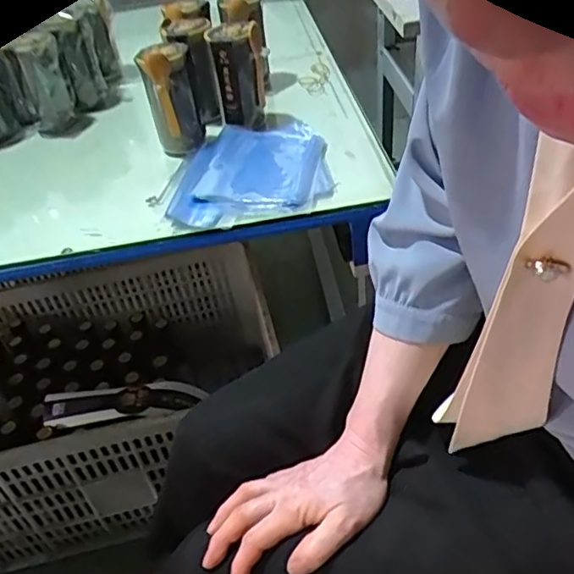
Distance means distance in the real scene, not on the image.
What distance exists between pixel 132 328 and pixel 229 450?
0.61m

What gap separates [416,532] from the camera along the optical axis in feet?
1.50

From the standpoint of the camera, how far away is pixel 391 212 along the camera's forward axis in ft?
1.68

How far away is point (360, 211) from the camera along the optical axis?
68.3 cm

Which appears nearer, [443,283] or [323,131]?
[443,283]

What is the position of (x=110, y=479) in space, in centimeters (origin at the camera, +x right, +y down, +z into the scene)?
(-27.3, 29.8, 91.5)

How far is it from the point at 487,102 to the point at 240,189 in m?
0.38

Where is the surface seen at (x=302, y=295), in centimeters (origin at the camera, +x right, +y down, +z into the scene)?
(3.5, 1.8, 132.5)

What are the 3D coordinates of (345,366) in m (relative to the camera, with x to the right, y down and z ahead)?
(0.056, 0.075, 0.560)

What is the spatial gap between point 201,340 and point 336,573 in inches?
30.81

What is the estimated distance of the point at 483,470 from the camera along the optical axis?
0.46 meters

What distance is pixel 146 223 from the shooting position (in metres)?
1.05

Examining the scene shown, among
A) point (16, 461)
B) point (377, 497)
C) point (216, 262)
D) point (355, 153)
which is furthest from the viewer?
point (216, 262)

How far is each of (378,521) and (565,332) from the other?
0.721 ft

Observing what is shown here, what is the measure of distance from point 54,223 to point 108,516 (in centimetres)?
50.3

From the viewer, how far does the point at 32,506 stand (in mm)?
927

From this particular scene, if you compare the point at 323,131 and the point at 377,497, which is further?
the point at 323,131

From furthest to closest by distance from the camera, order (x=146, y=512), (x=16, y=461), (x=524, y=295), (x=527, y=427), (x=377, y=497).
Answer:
(x=146, y=512)
(x=16, y=461)
(x=377, y=497)
(x=527, y=427)
(x=524, y=295)

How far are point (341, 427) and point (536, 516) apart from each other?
181mm

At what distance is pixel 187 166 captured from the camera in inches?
29.45

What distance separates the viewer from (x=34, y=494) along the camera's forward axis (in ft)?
2.98

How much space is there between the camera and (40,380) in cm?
101.4

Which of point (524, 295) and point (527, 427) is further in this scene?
point (527, 427)
